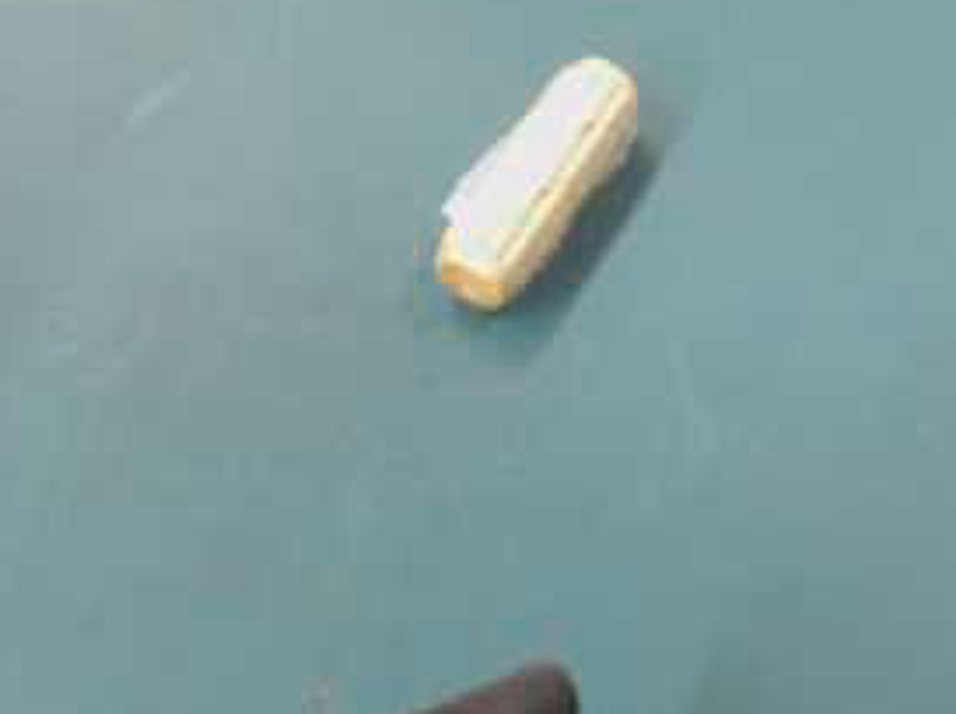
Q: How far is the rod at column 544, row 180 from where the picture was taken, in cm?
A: Maybe 18.9 cm.
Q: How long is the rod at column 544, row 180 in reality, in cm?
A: It's about 2.5 cm long.
